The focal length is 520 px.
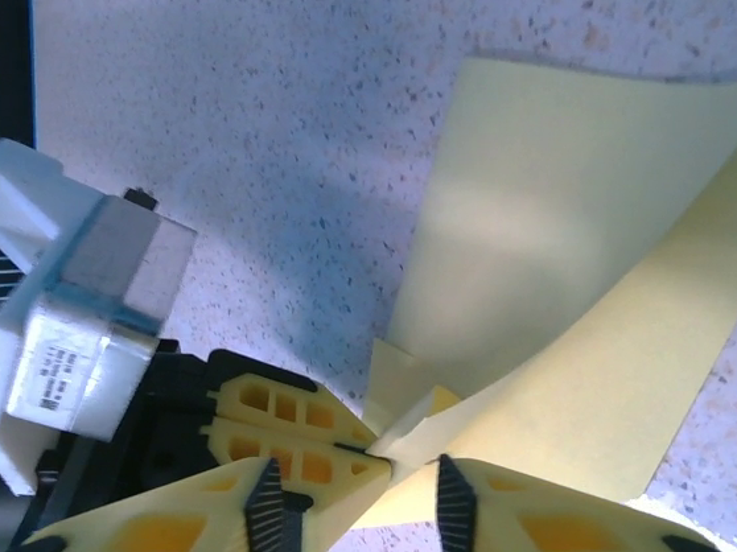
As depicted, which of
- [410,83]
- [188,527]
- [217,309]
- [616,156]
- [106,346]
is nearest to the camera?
[188,527]

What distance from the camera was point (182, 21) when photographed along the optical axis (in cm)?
30.4

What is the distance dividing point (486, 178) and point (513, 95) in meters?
0.03

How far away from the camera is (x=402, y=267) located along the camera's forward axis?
7.65 inches

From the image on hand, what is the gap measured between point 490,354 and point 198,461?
95mm

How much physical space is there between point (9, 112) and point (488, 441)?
0.67 m

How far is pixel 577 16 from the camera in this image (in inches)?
5.60

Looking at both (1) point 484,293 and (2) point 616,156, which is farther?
(1) point 484,293

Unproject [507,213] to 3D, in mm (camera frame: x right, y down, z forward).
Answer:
(43, -19, 161)

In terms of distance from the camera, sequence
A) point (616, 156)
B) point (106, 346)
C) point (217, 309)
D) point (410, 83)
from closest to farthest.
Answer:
point (106, 346) < point (616, 156) < point (410, 83) < point (217, 309)

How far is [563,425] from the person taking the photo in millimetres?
153

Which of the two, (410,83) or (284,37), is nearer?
(410,83)

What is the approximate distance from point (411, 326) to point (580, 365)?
0.06 metres

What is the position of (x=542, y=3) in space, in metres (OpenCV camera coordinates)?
(0.049, -0.077, 0.149)

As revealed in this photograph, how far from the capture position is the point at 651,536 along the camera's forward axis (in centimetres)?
6.2

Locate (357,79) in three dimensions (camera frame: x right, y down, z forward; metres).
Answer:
(-0.005, -0.077, 0.204)

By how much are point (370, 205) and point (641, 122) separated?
0.324 ft

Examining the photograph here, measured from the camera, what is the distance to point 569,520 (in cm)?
6.9

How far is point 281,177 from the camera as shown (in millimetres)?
244

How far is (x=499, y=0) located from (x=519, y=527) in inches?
5.88

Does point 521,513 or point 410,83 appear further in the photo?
point 410,83

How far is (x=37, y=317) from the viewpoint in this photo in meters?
0.10

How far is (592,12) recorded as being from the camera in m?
0.14
